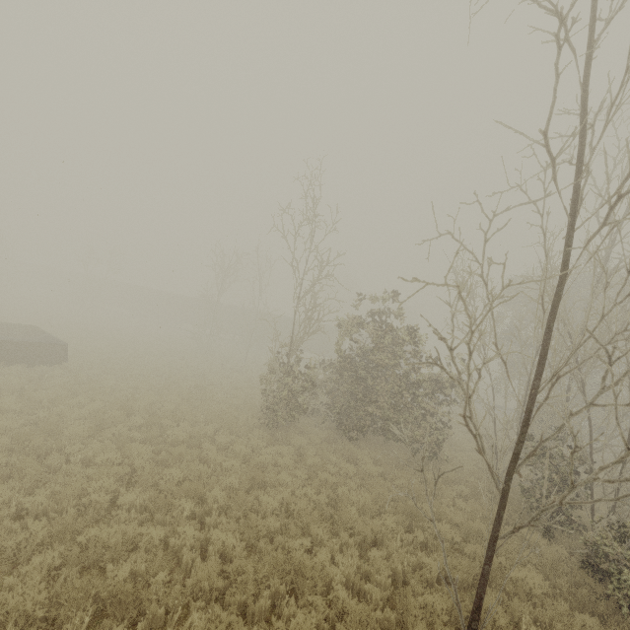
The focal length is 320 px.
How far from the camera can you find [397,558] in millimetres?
7212

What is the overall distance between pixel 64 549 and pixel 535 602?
9.78 m

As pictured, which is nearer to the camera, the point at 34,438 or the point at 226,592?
the point at 226,592

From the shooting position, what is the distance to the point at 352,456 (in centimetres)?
1244

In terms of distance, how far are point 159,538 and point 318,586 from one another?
3.25 meters

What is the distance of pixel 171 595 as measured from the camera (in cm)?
515

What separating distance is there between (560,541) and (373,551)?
6896 millimetres

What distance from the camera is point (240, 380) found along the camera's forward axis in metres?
22.1

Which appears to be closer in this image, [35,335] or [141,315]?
[35,335]

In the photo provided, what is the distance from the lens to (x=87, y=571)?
5.62m

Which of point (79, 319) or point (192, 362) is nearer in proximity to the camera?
point (192, 362)

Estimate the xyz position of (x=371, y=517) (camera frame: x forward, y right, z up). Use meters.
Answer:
(8.86, 1.58, -5.70)

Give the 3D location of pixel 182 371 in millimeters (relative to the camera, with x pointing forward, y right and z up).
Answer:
(20169, -8432, -3645)

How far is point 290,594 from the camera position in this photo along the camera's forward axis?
603 centimetres

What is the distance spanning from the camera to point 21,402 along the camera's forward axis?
11252mm

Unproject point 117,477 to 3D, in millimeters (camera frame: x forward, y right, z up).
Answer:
(7857, -4904, -4070)

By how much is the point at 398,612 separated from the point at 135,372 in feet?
56.8

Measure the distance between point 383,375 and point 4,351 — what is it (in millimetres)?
17616

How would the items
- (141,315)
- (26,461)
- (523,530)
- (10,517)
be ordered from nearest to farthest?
(10,517) < (26,461) < (523,530) < (141,315)

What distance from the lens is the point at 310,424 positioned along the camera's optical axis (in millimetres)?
15229

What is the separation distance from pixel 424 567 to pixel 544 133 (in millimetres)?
8968

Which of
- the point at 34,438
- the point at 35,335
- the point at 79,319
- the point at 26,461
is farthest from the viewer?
the point at 79,319
